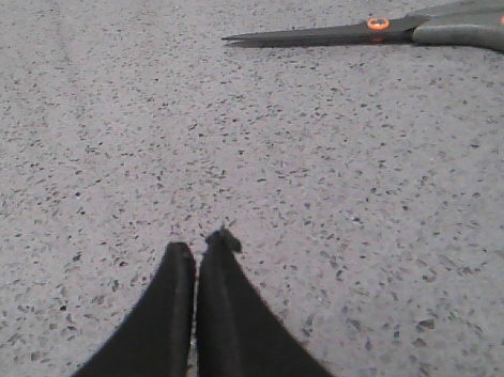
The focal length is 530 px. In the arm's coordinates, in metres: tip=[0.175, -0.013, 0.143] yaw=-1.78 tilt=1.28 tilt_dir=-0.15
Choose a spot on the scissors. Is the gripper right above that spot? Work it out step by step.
Scissors: pixel (498, 18)
Where the gripper would land: (216, 372)
Offset right in the picture ≈ 0.139 m
Offset up in the picture ≈ 0.159 m
Picture right, in the arm's axes = (cos(yaw), sin(yaw)) = (cos(-1.78), sin(-1.78)) = (-0.208, -0.978)
Picture up, in the arm's axes = (-sin(yaw), cos(yaw)) = (0.978, -0.208)
Move = offset right · picture right + offset up · picture up = 0.139 · (-0.208, -0.978) + 0.159 · (0.978, -0.208) = (0.127, -0.169) m
Target = tip + move = (0.175, -0.013) + (0.127, -0.169) = (0.302, -0.182) m
Length of the move = √(0.127² + (-0.169)²) = 0.211 m
Lined up (within 0.02 m)? 0.211 ≥ 0.02, so no
